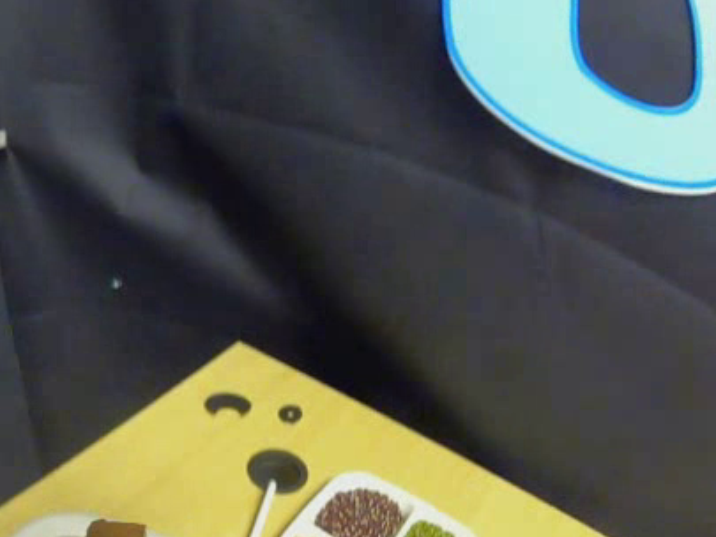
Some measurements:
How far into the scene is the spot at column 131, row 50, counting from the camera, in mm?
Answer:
609 millimeters.
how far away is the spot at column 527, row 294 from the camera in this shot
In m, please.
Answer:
0.53 meters.
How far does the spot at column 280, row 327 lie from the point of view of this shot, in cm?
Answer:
69 centimeters.
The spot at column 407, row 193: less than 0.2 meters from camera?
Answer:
No.
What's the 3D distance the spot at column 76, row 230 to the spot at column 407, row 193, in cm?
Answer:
45 centimeters.
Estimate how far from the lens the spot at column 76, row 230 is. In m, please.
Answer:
0.72 meters.
